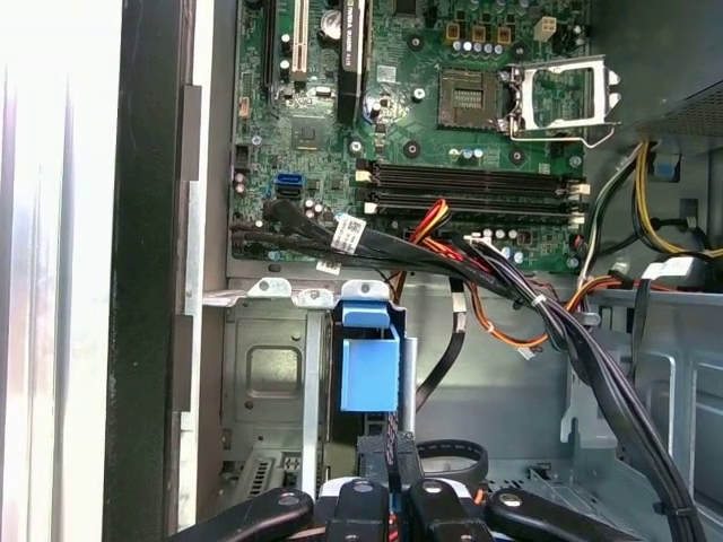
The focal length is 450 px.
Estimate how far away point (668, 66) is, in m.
0.25
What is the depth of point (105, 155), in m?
0.30
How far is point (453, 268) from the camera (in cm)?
24.6
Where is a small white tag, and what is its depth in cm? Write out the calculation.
Pixel: (350, 228)
Endpoints: (342, 251), (353, 217)
Span in pixels = sqrt((353 - 342)**2 + (251 - 217)**2) = 36 px
Actual span ~ 1.9 cm
Depth = focal length * actual span / span in pixels = 450 * 1.9 / 36 = 23.8 cm
